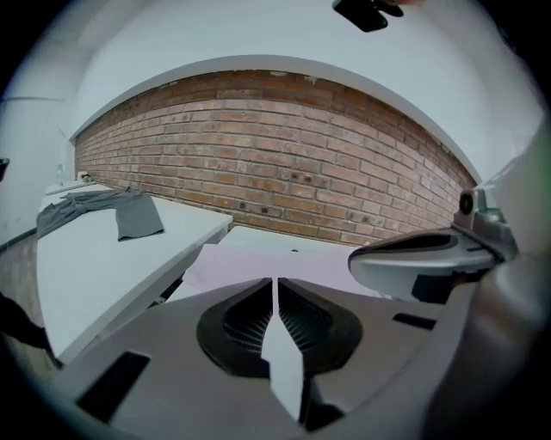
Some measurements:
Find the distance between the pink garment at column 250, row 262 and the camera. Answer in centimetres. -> 26.3 cm
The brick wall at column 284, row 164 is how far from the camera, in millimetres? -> 519 mm
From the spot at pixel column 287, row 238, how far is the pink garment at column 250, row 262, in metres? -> 0.166 m
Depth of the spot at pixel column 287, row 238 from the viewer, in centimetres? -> 40.0 cm
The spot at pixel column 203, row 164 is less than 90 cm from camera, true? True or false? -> True
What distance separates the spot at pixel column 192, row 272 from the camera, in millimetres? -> 199 mm
